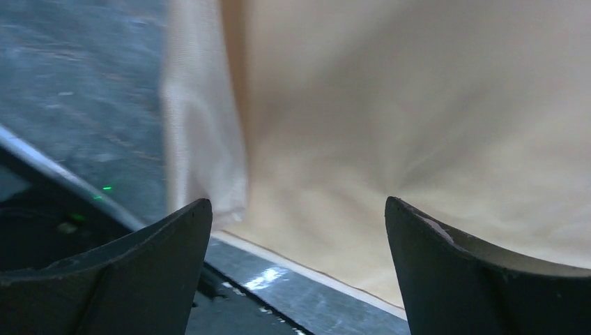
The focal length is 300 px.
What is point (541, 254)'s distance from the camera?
17.3 cm

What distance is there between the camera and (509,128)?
0.14 m

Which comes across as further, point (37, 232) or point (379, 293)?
point (379, 293)

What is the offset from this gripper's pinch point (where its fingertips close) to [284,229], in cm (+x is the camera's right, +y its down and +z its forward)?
(-0.8, 1.7, 2.7)

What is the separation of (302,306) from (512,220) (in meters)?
0.14

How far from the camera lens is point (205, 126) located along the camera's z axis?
0.14 m

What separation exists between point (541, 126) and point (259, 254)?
162mm

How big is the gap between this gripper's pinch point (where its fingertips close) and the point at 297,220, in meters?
0.03

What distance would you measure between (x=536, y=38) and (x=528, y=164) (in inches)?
2.35

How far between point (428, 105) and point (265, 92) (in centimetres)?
7.2

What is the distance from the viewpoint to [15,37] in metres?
0.13

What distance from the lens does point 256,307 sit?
0.712 feet

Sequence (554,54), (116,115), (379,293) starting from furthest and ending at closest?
(379,293), (116,115), (554,54)

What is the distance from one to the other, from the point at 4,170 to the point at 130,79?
9.4cm

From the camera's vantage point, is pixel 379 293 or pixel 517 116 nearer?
pixel 517 116

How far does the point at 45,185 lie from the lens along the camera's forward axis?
0.545ft

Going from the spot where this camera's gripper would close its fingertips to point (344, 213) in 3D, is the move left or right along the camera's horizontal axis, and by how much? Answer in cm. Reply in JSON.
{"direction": "right", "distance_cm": 2.7}

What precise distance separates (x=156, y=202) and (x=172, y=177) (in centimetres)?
2.2

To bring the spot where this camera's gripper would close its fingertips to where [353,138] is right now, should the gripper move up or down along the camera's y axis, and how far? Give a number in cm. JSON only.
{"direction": "up", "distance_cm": 3.3}

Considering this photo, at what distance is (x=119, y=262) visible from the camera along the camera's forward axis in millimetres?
76

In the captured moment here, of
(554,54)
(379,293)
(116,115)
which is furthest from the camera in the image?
(379,293)

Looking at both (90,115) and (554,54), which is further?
(90,115)

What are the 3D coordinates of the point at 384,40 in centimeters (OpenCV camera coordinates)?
(3.4, -5.1, 12.0)

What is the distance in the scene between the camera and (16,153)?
0.525 ft

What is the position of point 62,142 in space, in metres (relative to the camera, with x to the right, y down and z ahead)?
(-0.123, -0.014, 0.154)

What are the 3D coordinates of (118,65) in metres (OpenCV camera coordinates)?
(-0.080, -0.045, 0.131)

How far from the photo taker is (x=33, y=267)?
0.14m
